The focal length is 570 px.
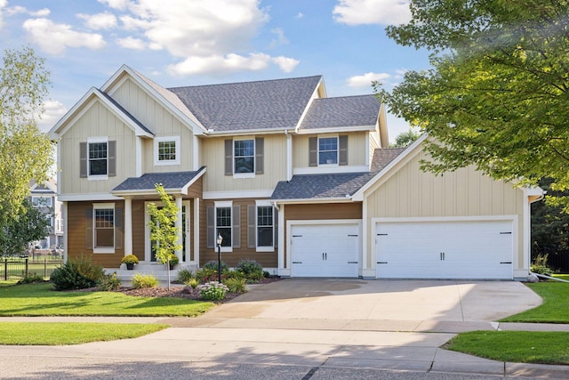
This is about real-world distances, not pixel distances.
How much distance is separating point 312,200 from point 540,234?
16.9 m

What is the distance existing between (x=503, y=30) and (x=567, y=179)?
3.24 m

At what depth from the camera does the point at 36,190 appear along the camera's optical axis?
6725cm

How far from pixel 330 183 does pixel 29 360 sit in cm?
1467

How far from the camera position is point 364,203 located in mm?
20938

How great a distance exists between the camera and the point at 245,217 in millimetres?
23672

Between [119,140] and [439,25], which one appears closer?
[439,25]

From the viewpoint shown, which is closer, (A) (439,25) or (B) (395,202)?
(A) (439,25)

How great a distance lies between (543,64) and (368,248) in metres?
13.1

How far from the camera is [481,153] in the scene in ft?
31.8

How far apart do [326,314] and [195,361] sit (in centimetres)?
542

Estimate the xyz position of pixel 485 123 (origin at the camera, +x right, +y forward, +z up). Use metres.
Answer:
(3.24, 9.10, 1.07)

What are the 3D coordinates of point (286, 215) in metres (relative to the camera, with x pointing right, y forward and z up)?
(0.09, 22.39, -1.02)

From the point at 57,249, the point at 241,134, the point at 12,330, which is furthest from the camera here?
the point at 57,249

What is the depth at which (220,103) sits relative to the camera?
2636 centimetres

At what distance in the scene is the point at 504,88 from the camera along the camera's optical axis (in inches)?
350

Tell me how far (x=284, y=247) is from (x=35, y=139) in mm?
10521

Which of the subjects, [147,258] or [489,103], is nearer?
[489,103]

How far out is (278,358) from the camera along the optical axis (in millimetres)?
9344

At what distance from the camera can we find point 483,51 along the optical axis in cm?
884

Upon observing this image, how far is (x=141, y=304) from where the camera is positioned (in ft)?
52.4

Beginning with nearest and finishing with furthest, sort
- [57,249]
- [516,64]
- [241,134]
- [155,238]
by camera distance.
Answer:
[516,64]
[155,238]
[241,134]
[57,249]

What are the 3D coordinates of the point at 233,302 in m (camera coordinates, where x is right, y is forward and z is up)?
(-1.49, 16.42, -3.26)
